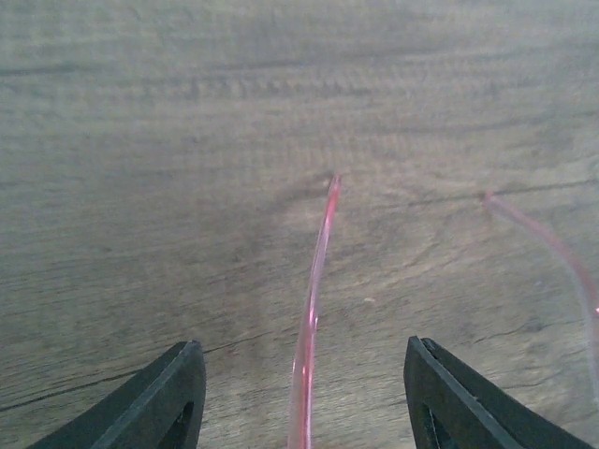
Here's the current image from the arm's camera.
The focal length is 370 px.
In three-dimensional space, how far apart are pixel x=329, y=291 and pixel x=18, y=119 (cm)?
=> approx 15.2 cm
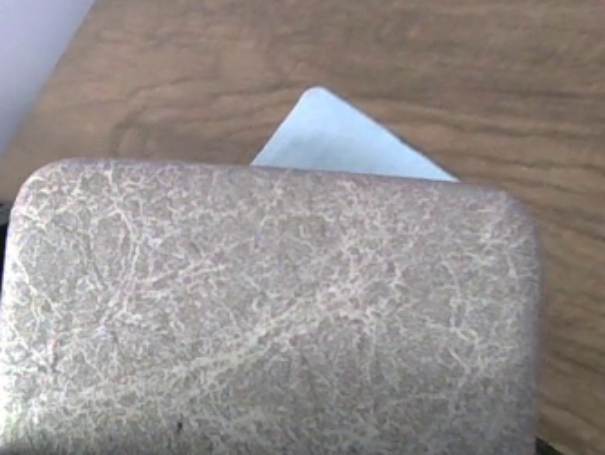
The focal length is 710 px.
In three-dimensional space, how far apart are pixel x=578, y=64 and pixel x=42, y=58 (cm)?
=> approx 60.6 cm
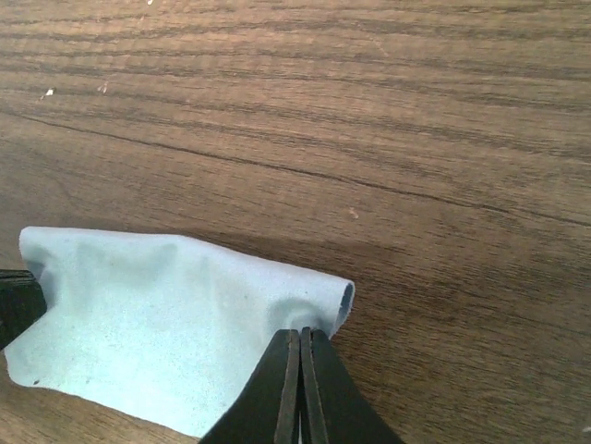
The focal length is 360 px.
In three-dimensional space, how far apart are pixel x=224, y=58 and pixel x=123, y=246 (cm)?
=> approx 8.7 cm
